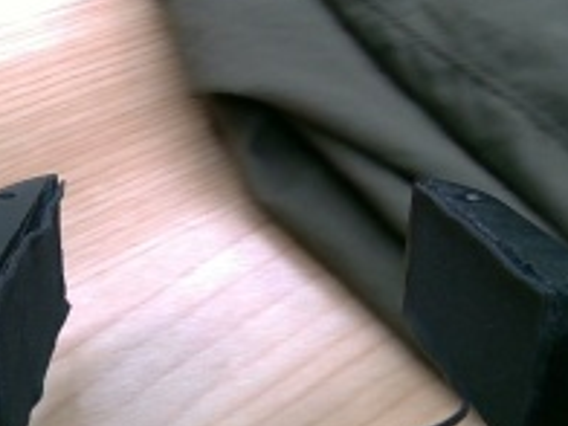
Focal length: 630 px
(1) Guess how far the spot at (102,383) is from the lens.
Solution: Estimated at 121 mm.
(2) The spot at (282,247) and the spot at (247,204): distance?
Solution: approx 14 mm
(3) How far into the scene is the spot at (282,247), counting from the camera?
Solution: Approximately 149 mm.
(4) How far into the scene is the spot at (131,221), counting from the camera?
Solution: The depth is 143 mm.
(5) Is distance camera to the spot at (265,91) smaller than 200 mm?
Solution: yes
